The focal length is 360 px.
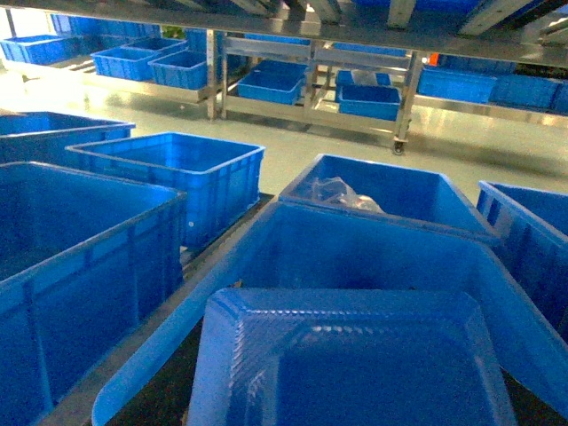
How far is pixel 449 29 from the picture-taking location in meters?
0.741

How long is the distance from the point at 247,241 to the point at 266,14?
0.655m

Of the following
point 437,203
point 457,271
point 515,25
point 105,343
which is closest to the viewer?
point 105,343

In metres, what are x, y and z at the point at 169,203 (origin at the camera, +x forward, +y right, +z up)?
(0.510, -0.173, 0.025)

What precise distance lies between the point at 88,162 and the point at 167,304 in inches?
14.39

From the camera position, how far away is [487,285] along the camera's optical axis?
45.0 cm

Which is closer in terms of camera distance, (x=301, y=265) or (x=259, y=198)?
(x=301, y=265)

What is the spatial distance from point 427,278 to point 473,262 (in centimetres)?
7.3

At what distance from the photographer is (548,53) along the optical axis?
71.4cm

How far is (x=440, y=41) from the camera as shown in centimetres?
74.6

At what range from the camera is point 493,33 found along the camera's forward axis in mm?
733

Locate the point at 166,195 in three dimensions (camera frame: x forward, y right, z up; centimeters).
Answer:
(56.2, -19.7, 4.0)

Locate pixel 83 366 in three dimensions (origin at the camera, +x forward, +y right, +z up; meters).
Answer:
(0.389, -0.226, -0.158)

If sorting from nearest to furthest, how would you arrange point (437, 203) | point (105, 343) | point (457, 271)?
point (105, 343) → point (457, 271) → point (437, 203)

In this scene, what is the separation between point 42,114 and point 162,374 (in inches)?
52.04

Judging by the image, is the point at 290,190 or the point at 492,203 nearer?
the point at 290,190

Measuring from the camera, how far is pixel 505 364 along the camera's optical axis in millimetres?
368

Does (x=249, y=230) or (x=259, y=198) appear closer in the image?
(x=249, y=230)

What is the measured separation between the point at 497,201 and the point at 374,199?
0.304m

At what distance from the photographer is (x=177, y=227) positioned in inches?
21.55

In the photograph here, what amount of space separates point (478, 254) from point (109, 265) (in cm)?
47.1

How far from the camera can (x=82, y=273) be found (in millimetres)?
363

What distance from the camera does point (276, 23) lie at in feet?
2.742
